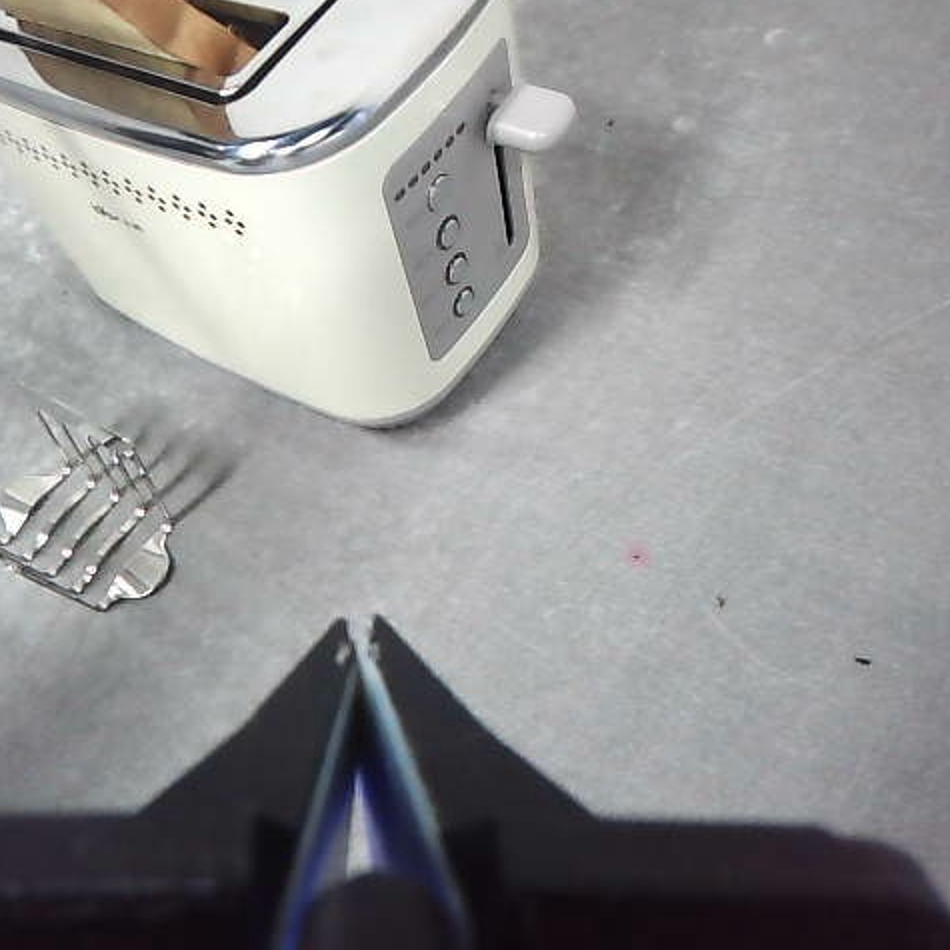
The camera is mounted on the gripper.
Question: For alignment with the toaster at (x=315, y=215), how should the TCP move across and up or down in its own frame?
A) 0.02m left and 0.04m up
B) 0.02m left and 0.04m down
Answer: A

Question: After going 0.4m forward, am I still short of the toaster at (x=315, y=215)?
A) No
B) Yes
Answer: A

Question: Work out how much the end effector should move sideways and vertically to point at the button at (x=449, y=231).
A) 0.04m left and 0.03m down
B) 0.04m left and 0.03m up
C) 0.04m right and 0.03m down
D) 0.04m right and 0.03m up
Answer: D

